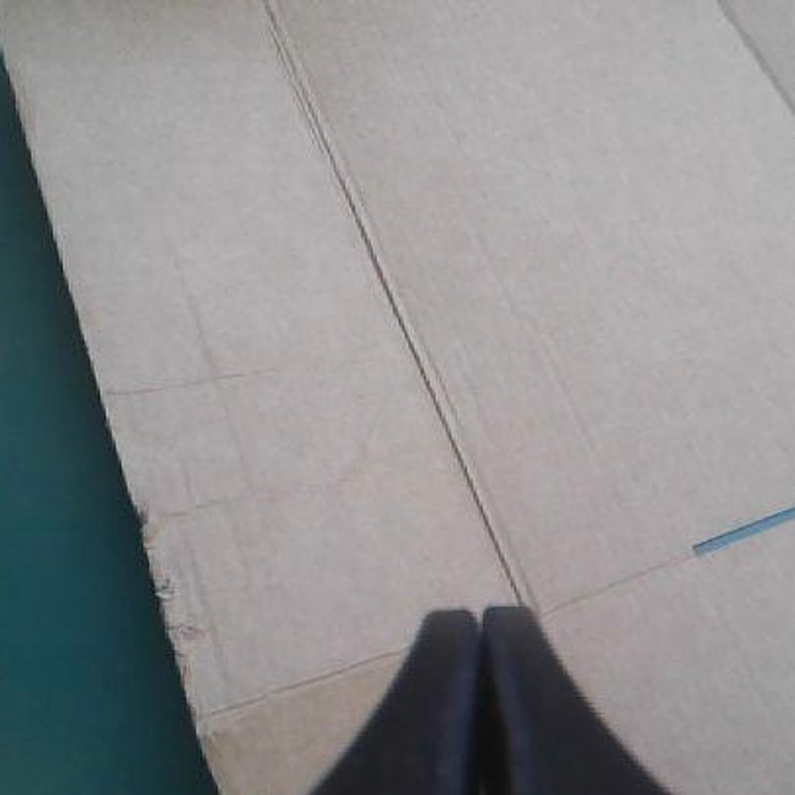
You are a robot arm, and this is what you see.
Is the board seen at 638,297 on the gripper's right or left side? right
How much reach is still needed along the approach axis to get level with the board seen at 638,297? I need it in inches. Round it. approximately 9 in
